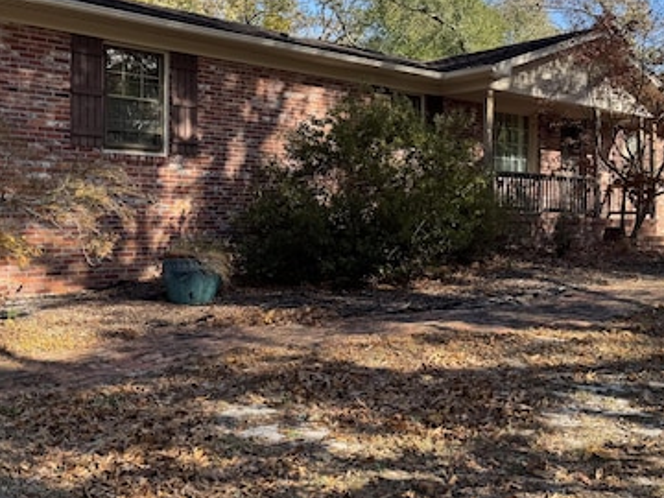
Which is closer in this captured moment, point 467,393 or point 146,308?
point 467,393

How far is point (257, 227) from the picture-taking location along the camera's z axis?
9.93 metres

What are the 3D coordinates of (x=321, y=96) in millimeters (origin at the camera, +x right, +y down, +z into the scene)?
(-159, -2337, 11738)

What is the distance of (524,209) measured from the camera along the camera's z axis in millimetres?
13147

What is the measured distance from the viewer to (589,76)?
1359cm

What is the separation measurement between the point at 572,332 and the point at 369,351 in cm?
196

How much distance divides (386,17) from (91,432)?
27230mm

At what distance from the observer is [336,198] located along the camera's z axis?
9.70 meters

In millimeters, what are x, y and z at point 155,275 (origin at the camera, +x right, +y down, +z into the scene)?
(-2274, 339, 9938)

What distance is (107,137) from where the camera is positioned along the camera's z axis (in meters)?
9.39

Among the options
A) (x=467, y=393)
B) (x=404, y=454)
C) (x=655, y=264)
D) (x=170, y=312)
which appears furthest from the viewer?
(x=655, y=264)

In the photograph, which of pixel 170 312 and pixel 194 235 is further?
pixel 194 235

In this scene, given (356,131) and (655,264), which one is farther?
(655,264)

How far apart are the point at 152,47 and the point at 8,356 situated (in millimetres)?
4925

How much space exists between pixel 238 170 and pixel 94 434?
6856mm

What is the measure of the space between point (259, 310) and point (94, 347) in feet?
6.69

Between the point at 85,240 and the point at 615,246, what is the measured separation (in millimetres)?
9405

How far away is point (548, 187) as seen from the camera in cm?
1398

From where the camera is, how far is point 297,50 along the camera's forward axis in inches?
422

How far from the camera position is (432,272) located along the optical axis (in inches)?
404

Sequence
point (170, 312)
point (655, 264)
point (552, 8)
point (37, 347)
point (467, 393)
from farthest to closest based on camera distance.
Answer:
1. point (552, 8)
2. point (655, 264)
3. point (170, 312)
4. point (37, 347)
5. point (467, 393)

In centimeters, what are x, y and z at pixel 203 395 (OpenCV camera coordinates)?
(-81, 92, 493)

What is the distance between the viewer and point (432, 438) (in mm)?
4153
